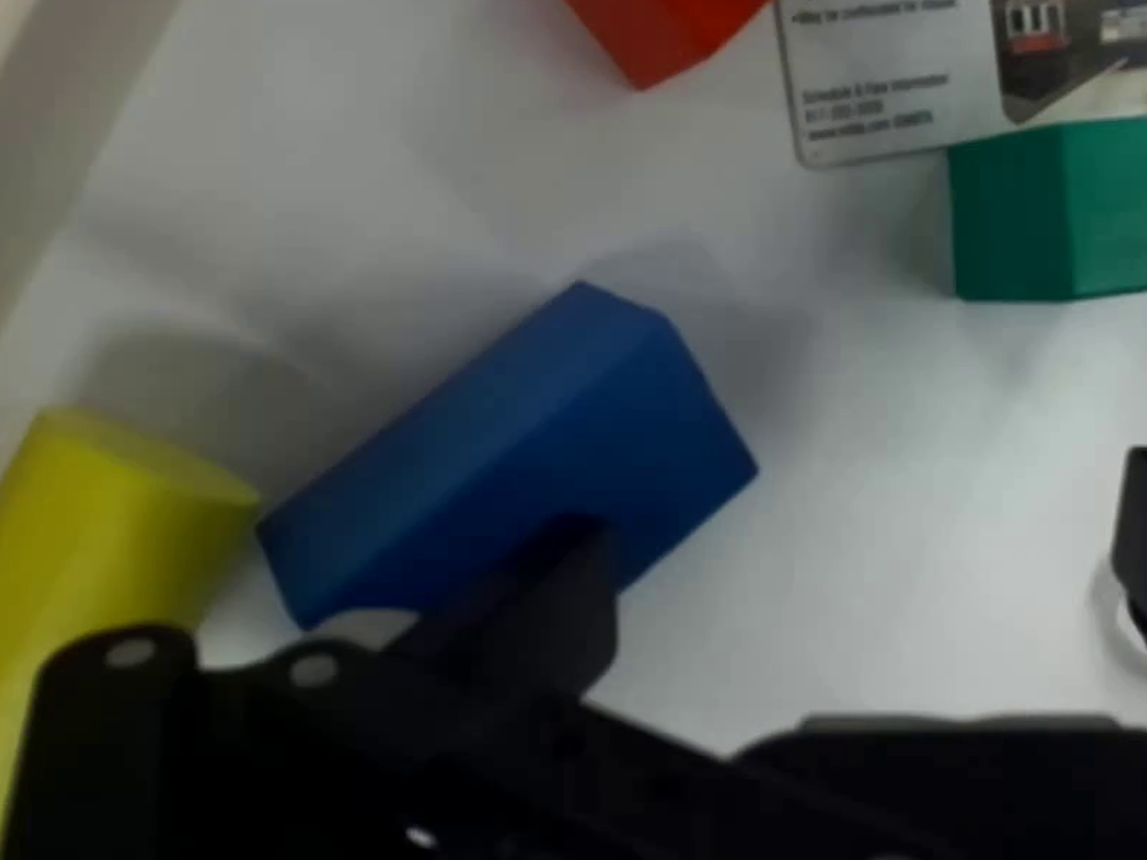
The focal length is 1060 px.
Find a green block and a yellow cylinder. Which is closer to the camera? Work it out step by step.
Green block: at (1078, 192), depth: about 16.8 cm
Yellow cylinder: at (116, 522), depth: about 12.4 cm
Depths: 12.4 < 16.8
Answer: yellow cylinder
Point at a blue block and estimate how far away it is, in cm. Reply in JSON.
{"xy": [578, 424], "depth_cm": 14.1}
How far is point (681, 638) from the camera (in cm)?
18.2
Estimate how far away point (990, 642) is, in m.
0.204
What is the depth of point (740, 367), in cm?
18.3
